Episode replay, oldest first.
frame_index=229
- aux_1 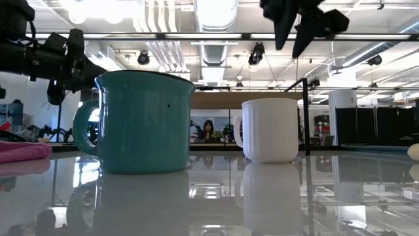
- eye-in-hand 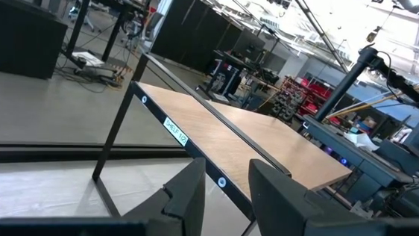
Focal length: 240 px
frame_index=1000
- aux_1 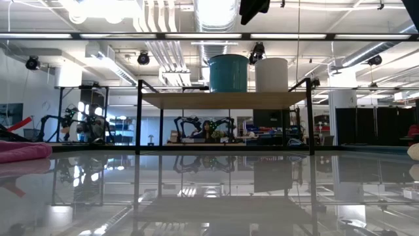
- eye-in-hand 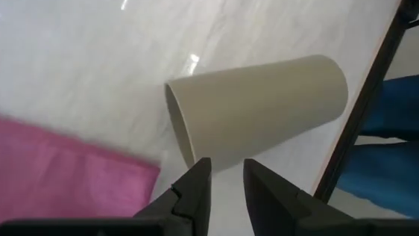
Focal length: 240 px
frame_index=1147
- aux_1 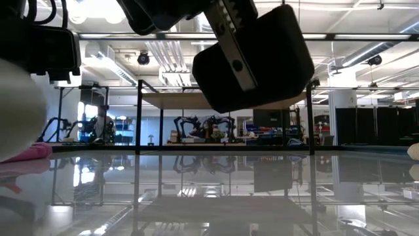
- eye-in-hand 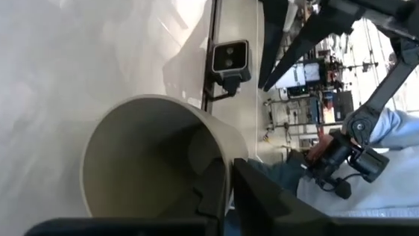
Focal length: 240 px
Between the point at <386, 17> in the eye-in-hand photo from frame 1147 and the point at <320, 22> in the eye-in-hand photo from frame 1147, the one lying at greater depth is the point at <320, 22> in the eye-in-hand photo from frame 1147.
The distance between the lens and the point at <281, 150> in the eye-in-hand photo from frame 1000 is 9 inches.
